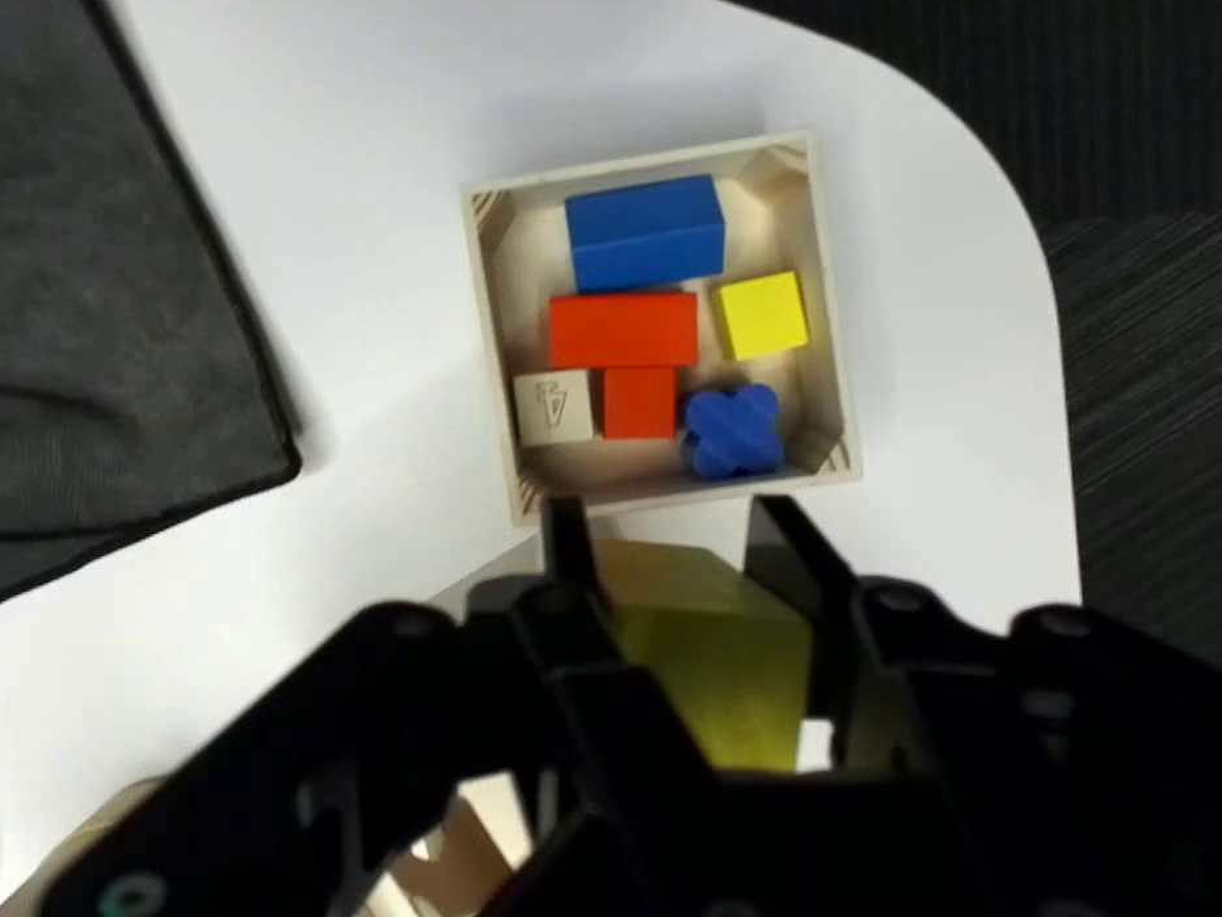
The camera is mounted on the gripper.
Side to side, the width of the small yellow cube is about 3.4 centimeters.
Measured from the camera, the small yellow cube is 38.7 centimeters away.
